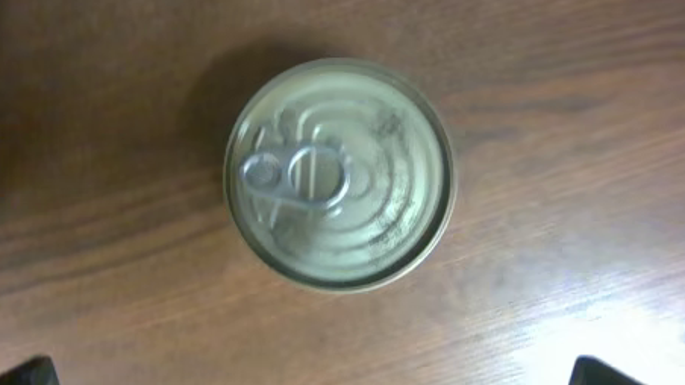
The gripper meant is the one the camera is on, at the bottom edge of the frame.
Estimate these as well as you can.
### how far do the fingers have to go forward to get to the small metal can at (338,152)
8.6 cm forward.

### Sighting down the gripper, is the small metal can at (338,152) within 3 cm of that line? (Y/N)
Y.

